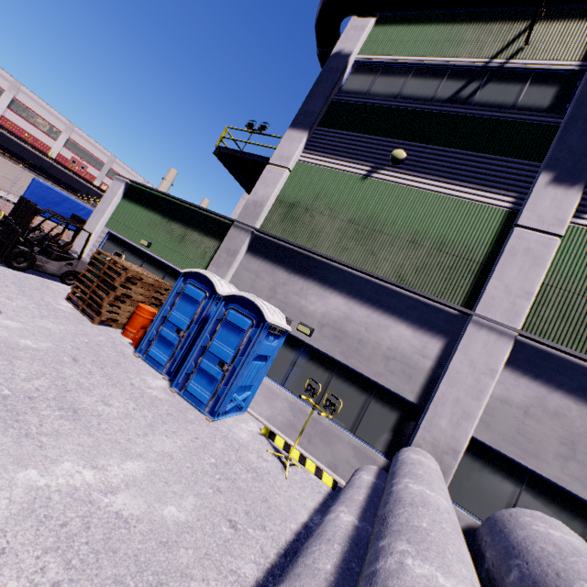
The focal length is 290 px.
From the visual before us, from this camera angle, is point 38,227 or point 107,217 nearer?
point 38,227

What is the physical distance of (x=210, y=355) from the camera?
23.5 ft

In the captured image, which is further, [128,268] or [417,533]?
[128,268]

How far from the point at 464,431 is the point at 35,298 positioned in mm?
11616

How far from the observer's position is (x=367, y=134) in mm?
9867

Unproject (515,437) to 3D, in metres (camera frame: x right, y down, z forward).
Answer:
(4.73, 3.09, 6.27)

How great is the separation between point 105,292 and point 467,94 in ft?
42.7

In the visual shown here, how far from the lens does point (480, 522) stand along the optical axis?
6137mm

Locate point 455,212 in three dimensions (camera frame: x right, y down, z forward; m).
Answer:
(4.46, -2.23, 8.08)

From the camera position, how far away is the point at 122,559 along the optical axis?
292 cm

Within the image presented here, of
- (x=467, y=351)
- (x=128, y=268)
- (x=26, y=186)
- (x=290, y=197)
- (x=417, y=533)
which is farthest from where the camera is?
(x=26, y=186)

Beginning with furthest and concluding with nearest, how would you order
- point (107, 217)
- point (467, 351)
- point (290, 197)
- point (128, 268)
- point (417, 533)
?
point (107, 217) > point (290, 197) > point (128, 268) > point (467, 351) > point (417, 533)

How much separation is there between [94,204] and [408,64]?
192 feet

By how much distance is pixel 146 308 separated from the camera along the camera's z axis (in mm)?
9219

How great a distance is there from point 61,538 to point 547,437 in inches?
323

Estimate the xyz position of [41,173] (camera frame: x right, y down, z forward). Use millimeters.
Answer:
(-42542, -20225, 49594)

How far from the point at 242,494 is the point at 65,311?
749cm

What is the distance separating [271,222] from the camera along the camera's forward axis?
10.3 m

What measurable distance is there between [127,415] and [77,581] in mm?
2926

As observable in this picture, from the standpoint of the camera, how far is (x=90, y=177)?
56656 mm

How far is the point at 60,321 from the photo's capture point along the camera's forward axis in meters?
7.70

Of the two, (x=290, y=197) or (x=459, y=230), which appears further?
(x=290, y=197)

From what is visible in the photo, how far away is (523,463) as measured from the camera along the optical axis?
611 cm
